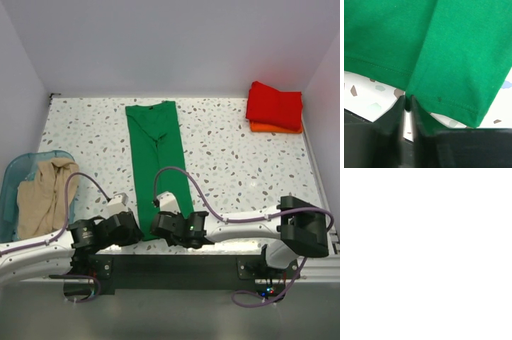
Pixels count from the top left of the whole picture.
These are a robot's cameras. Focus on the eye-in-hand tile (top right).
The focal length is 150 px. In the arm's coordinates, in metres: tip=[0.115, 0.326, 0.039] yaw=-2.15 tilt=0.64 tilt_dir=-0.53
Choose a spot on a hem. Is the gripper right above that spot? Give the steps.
Hem: at (444, 98)
Spot straight below the gripper: (407, 98)
Offset right in the picture: about 0.041 m
Offset up in the picture: about -0.006 m
Picture right, in the arm's axes = (cos(yaw), sin(yaw)) = (cos(-2.15), sin(-2.15)) = (-0.547, -0.837)
Picture up, in the arm's axes = (-sin(yaw), cos(yaw)) = (0.837, -0.547)
Move = offset right * picture right + offset up * picture up = 0.041 * (-0.547, -0.837) + (-0.006) * (0.837, -0.547) = (-0.027, -0.031) m
Target = tip + move = (0.115, 0.326) + (-0.027, -0.031) = (0.088, 0.295) m
Distance to move = sqrt((-0.027)^2 + (-0.031)^2) = 0.041 m
Lined up (within 0.02 m)? 0.041 >= 0.02, so no
